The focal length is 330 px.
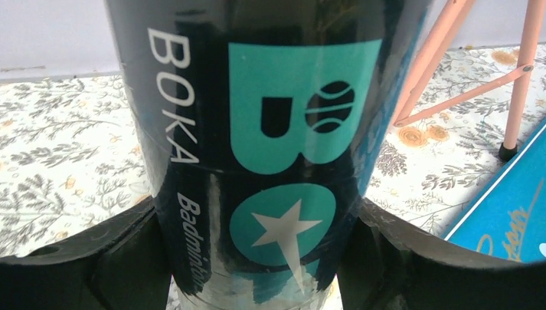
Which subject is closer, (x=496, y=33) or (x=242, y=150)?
(x=242, y=150)

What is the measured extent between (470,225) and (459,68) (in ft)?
1.044

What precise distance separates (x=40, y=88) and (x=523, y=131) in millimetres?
717

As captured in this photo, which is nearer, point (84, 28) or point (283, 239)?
point (283, 239)

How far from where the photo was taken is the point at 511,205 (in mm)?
389

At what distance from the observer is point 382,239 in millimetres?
92

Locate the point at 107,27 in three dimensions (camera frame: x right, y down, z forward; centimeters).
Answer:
(-24.0, -18.5, 46.4)

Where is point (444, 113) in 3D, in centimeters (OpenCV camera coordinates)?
(25.8, -6.3, 49.8)

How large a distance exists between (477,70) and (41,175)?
677mm

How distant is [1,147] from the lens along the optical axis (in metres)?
0.411

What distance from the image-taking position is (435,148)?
1.494 ft

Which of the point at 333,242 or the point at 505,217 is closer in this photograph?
the point at 333,242

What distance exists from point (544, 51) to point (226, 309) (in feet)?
2.488

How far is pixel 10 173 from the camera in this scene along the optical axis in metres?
0.390

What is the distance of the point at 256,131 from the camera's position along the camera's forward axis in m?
0.063

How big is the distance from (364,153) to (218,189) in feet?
0.114

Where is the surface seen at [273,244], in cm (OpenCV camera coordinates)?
(0.0, 2.3, 8.5)

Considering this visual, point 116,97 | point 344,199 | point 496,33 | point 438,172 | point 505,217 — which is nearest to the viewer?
point 344,199

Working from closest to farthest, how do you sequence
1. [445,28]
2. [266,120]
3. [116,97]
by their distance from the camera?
[266,120]
[445,28]
[116,97]

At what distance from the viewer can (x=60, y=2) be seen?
0.426 meters

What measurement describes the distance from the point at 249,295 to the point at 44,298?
0.192 feet

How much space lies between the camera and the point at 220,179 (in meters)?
0.071

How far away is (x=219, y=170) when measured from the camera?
0.070 meters
